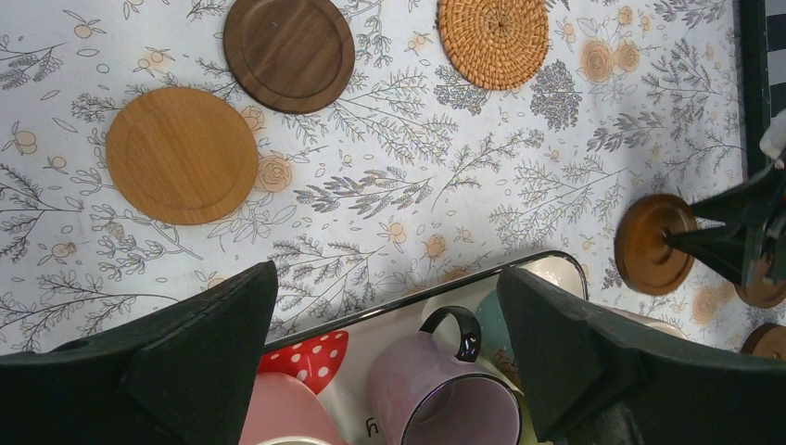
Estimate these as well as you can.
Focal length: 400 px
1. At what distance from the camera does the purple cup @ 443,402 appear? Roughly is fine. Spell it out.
thirteen inches
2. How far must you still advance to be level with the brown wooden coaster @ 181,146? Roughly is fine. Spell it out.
five inches
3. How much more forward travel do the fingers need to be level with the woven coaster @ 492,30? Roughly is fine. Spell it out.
ten inches
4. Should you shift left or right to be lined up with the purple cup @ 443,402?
right
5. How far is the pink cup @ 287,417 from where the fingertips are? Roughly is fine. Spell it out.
five inches
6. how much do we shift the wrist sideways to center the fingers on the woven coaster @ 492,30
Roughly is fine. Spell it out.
three inches right
